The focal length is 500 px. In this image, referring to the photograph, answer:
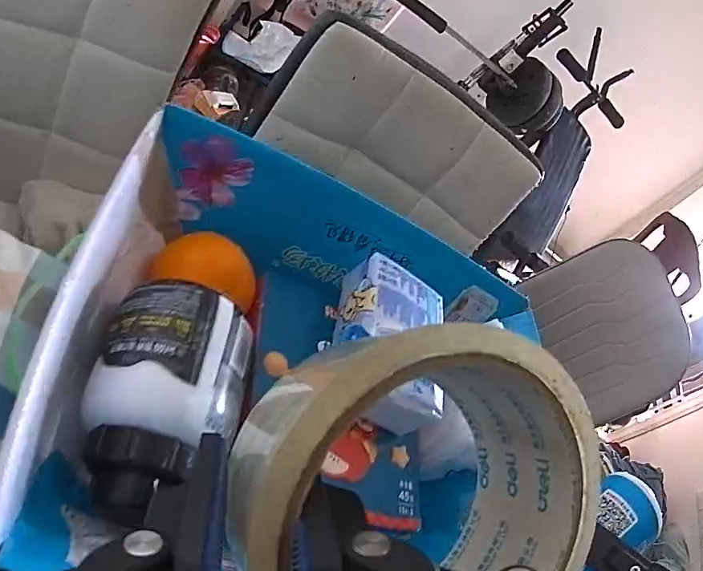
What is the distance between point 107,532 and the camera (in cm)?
18.7

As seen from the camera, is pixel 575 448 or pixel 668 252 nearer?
pixel 575 448

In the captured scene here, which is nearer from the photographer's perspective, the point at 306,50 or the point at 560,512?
the point at 560,512

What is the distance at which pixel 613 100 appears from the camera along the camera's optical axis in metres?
1.992

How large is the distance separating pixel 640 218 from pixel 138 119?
2854mm

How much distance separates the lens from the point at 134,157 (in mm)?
224

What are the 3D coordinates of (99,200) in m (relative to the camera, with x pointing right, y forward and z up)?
(-0.333, 0.596, 0.121)

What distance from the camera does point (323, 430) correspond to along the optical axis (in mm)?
93

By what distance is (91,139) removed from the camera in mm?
543

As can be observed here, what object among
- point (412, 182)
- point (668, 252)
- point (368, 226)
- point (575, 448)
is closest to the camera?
point (575, 448)

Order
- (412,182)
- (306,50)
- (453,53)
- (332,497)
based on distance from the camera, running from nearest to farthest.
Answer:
1. (332,497)
2. (306,50)
3. (412,182)
4. (453,53)

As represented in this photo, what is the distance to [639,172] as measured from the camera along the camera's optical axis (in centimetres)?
231.3

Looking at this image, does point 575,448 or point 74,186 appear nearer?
point 575,448

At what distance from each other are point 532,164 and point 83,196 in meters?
0.625

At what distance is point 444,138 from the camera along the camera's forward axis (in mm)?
636

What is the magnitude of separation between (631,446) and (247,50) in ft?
8.078

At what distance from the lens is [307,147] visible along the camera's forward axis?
0.622m

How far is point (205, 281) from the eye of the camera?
0.858ft

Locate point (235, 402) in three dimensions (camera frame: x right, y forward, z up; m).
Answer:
(-0.055, 0.230, -0.057)

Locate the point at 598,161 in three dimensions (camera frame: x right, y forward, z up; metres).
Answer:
(1.307, 2.285, 0.644)

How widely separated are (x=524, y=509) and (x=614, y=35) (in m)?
2.330

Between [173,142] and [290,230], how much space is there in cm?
9.6

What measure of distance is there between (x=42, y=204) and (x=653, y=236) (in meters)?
2.029
